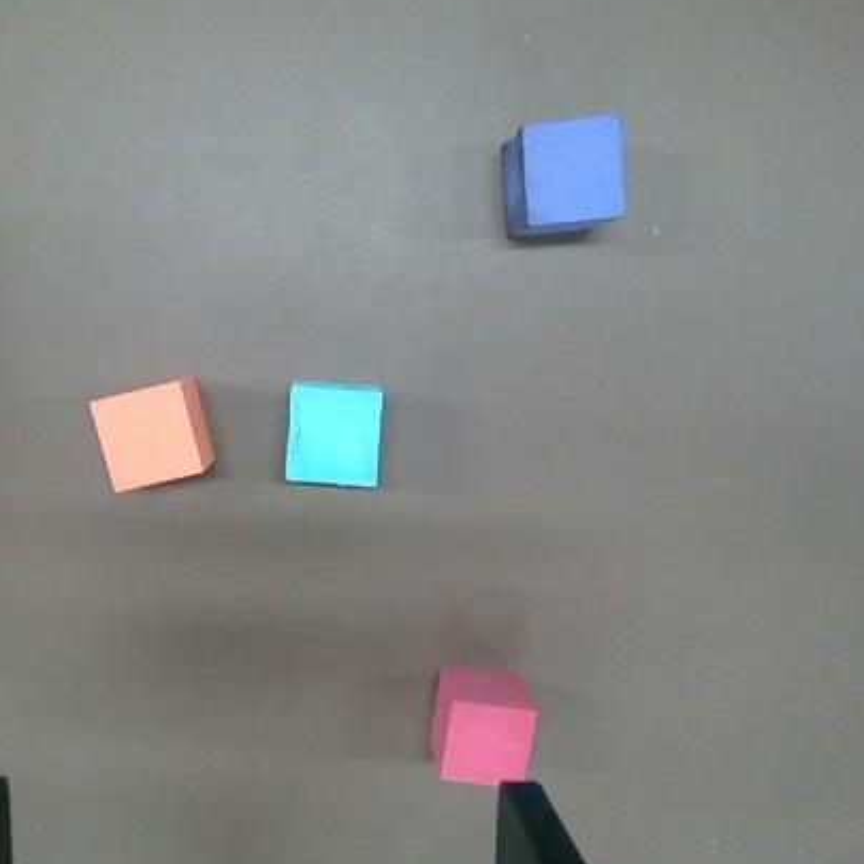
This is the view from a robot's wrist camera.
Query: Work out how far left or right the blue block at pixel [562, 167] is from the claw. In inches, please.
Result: right 6.3
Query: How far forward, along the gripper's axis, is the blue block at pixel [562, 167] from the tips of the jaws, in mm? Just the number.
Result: 348
